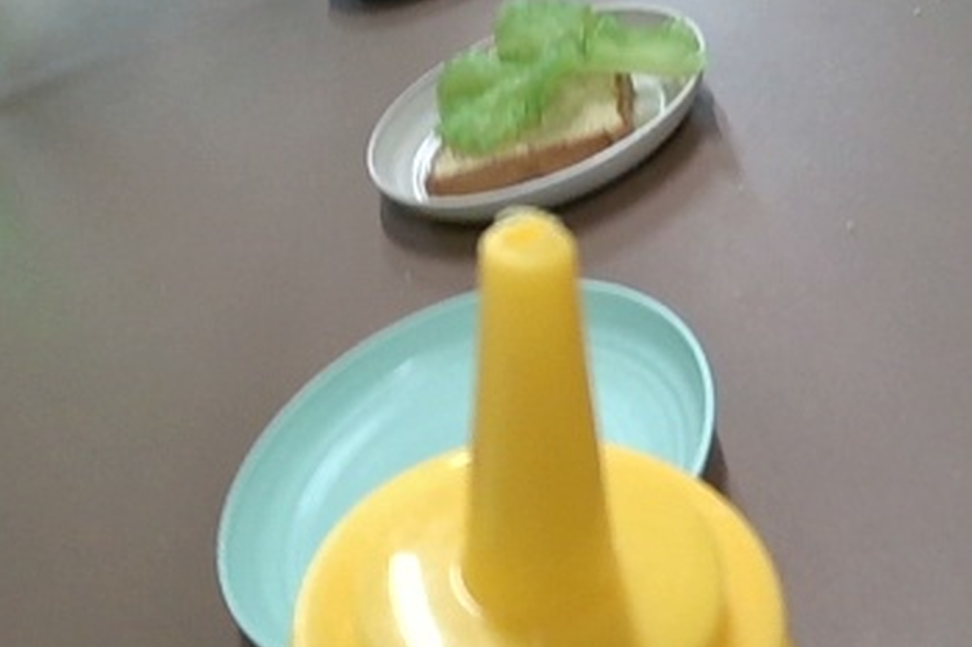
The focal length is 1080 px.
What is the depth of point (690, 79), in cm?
55.9
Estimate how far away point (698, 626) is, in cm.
8.5
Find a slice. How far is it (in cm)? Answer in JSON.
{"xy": [587, 115], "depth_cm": 56.8}
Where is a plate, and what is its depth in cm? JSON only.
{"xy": [390, 406], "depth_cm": 46.7}
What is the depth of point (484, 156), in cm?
57.1
